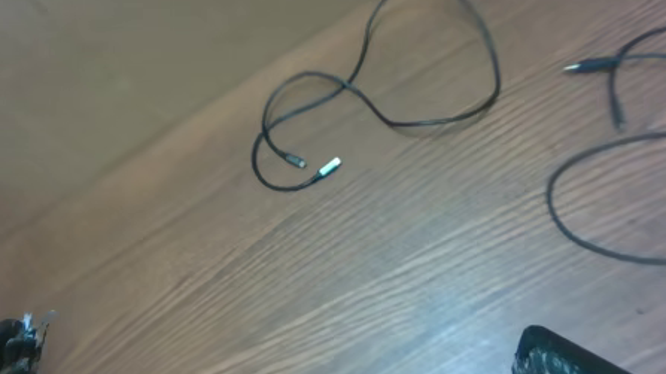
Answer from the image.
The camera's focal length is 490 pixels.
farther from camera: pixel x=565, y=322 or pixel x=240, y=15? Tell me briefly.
Looks like pixel x=240, y=15.
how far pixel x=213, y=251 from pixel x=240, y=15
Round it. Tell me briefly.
The distance is about 32 centimeters.
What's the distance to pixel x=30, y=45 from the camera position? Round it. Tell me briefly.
About 55 centimeters from the camera.
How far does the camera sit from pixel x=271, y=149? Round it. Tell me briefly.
Roughly 64 centimeters from the viewpoint.
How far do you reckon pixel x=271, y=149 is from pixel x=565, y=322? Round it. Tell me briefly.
I get 38 centimeters.
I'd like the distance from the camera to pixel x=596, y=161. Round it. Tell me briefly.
Approximately 49 centimeters.
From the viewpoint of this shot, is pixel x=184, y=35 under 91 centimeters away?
yes
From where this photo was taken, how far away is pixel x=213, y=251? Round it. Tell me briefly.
Maybe 60 centimeters.
